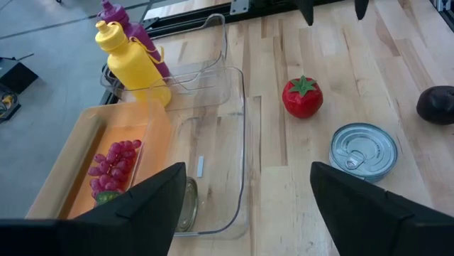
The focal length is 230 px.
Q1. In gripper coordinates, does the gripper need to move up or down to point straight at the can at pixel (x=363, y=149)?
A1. It's down in the gripper's frame.

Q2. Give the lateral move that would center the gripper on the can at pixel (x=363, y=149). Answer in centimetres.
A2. About 18.0 centimetres right, I think.

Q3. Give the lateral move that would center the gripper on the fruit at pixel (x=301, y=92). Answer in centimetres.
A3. About 10.5 centimetres right, I think.

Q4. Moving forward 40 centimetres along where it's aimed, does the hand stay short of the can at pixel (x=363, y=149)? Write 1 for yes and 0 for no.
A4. 0

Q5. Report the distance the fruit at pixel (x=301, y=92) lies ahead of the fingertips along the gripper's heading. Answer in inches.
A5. 10.6 inches more.

